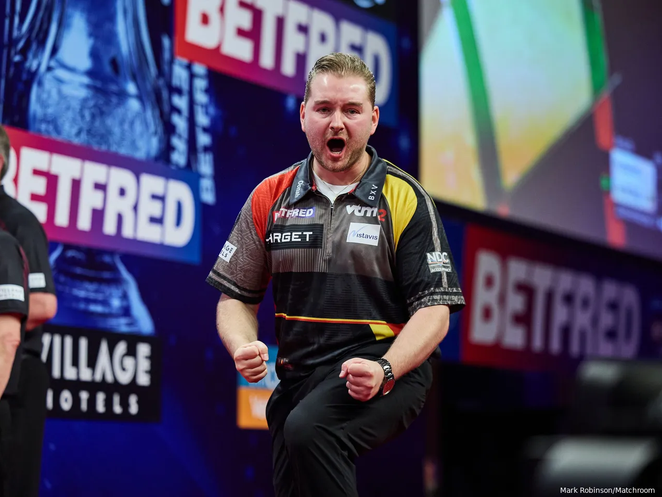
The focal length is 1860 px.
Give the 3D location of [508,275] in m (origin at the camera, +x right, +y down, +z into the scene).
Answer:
(1.41, 0.21, 14.79)

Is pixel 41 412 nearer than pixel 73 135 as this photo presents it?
Yes

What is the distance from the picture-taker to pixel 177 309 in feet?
32.8

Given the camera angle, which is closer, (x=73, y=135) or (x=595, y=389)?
(x=595, y=389)

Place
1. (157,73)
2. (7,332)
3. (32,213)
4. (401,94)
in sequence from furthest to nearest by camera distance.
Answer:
1. (401,94)
2. (157,73)
3. (32,213)
4. (7,332)

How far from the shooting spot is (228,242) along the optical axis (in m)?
5.64

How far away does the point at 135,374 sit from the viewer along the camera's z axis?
30.7 ft

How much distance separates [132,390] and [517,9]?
23.1 feet

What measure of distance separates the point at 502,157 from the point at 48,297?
750 cm

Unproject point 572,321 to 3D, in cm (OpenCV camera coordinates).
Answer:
(207, 63, 1593)

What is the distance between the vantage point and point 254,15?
435 inches

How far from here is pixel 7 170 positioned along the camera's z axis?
25.6ft

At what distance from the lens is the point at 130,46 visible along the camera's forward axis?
380 inches

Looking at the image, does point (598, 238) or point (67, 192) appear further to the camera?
point (598, 238)

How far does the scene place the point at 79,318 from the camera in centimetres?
891

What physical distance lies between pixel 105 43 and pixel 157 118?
0.58m

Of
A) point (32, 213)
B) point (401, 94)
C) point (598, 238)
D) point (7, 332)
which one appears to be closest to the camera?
point (7, 332)

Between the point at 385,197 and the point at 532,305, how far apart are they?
988cm

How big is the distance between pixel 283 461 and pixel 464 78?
9284 millimetres

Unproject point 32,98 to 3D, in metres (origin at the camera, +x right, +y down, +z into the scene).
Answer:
(-1.41, -0.71, 8.80)

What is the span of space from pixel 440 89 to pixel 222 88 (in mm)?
3486

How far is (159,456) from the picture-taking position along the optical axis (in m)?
9.63

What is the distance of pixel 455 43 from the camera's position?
1412 centimetres
